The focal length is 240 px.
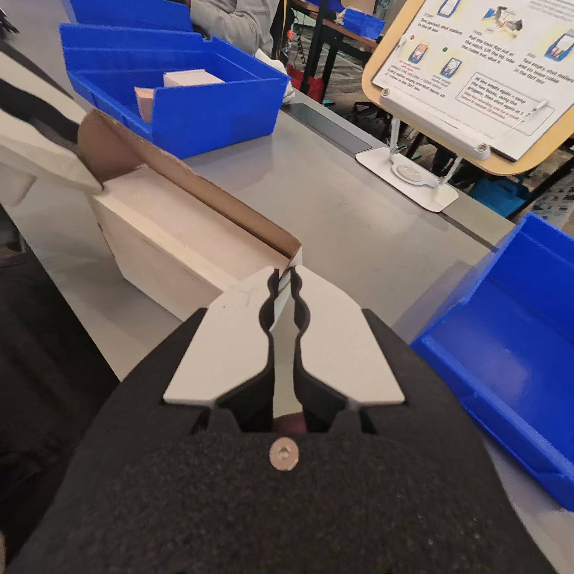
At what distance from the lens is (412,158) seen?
8.050 ft

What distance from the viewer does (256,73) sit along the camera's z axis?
482 mm

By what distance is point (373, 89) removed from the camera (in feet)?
1.491

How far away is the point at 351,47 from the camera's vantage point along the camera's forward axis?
6.841ft

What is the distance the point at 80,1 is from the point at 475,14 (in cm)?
83.8

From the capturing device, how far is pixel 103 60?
0.392m

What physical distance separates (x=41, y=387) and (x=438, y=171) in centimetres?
284.6

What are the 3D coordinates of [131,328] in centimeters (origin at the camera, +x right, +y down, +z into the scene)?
(-14.5, 3.9, 22.4)

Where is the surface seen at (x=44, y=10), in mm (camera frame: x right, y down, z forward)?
(-679, -775, 675)

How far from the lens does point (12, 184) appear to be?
0.152 meters

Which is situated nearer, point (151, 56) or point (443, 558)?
point (443, 558)

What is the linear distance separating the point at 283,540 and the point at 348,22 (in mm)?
2915

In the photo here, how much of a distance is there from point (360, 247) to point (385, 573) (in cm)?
36.8

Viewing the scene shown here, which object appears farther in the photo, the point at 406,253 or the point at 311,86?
the point at 311,86

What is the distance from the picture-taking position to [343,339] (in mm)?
81

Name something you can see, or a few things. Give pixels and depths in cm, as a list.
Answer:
- grey table (357,217): 42.0 cm
- stand (465,77): 38.6 cm

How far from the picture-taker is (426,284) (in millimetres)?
361

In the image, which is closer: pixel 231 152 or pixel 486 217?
pixel 231 152
